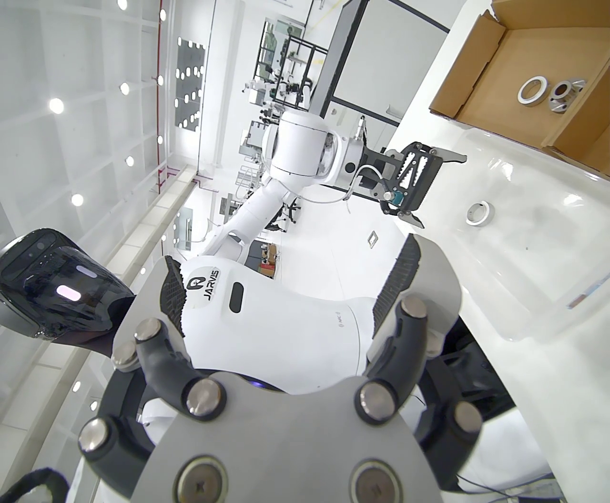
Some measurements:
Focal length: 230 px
**Question:** More than 600 cm between the camera and the spot at (60, 372)? Write 1 for yes and 0 for no.
**Answer:** 0

**Question:** What's the 3D distance the spot at (60, 372) to the spot at (161, 50), in cm?
**Answer:** 601

**Question:** The spot at (260, 56) and the spot at (218, 487): distance, in cm?
**Answer:** 565

**Question:** What is the depth value of the spot at (147, 128), in cm?
**Answer:** 488

**Question:** How far is the spot at (384, 104) away from the spot at (147, 128), in cm?
**Answer:** 561

**Question:** Taking 20 cm as the threshold, is the spot at (445, 203) beyond it from the camera? Write 1 for yes and 0 for no.
**Answer:** 1

**Question:** camera distance: the spot at (384, 104) less than the spot at (161, 50)? Write 1 for yes and 0 for no.
**Answer:** 1

**Question:** quick q: the spot at (218, 487) farther from cam than the spot at (260, 56)? Write 1 for yes and 0 for no.
**Answer:** 0

